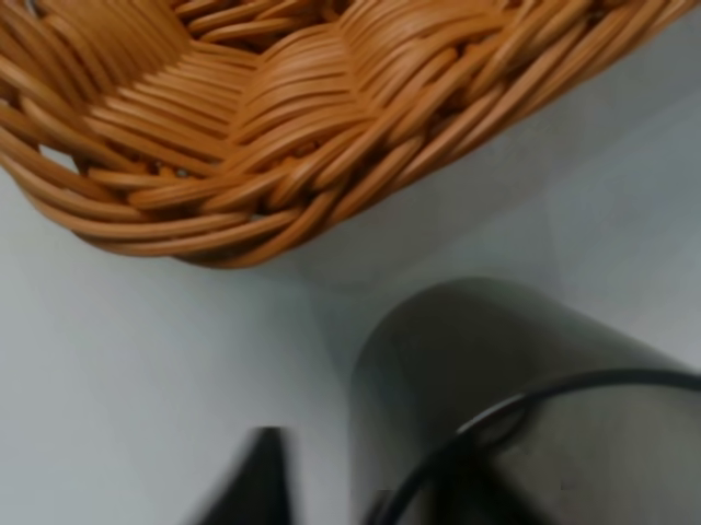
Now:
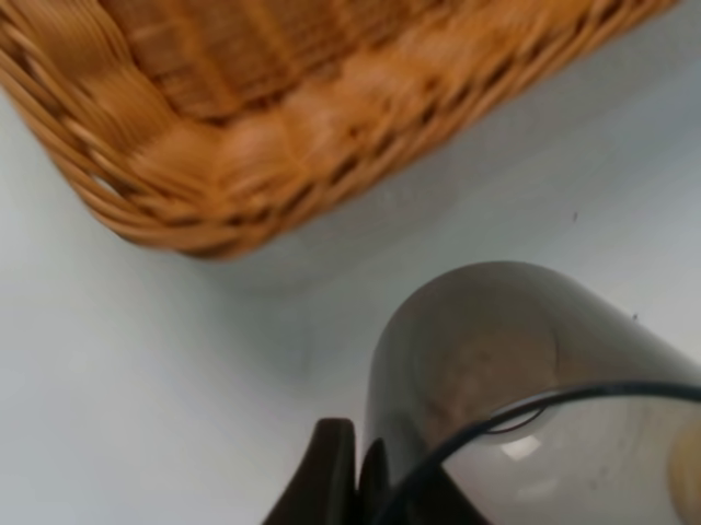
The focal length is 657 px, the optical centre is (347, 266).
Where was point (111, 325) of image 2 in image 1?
[129, 323]
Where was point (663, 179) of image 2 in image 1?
out of view
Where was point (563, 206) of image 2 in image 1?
out of view
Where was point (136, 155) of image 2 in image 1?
[108, 106]
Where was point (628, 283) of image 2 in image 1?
out of view
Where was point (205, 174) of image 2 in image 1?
[219, 129]
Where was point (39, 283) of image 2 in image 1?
[38, 271]
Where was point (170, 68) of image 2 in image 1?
out of view
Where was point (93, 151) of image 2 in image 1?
[27, 101]
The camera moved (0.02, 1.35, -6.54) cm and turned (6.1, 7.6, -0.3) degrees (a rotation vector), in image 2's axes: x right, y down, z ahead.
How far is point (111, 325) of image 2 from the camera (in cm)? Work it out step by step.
Same point in image 1: (129, 323)
Lens distortion: small
With the camera's turn undone = (129, 323) rotated by (-6.1, -7.6, 0.3) degrees = (22, 398)
Shift in x = 22 - 111 = -89 px
Pixels from centre = 22 - 347 = -325 px
Depth = (focal length * move right - pixels from centre * move ahead) / shift = (657 * 0.02 - (-325) * (-6.54)) / (-89) = (13.14 - 2125.5) / (-89) = -2112.36 / (-89) = 23.7 cm
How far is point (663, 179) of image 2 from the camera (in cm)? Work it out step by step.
Same point in image 1: out of view, so can't triangulate
Depth by eye ~ 26.8 cm
